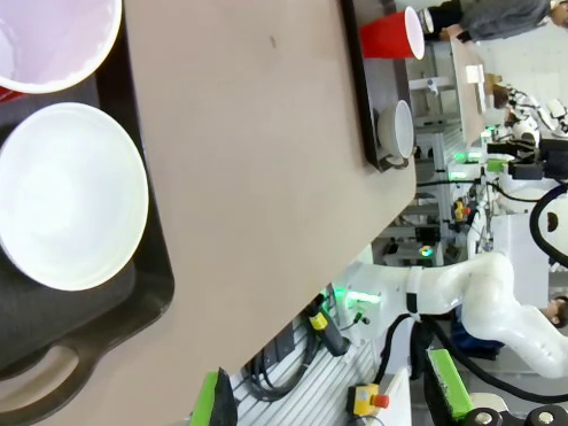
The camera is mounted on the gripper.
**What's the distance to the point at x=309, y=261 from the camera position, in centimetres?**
Around 57.4 centimetres.

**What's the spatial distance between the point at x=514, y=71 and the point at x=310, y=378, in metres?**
Around 4.633 metres.

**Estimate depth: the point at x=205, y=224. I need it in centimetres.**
Around 40.8 centimetres.

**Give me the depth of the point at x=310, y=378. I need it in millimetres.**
Around 857 millimetres.

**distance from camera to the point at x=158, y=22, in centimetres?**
Around 35.0 centimetres.

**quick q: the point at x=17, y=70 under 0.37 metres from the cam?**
Yes.

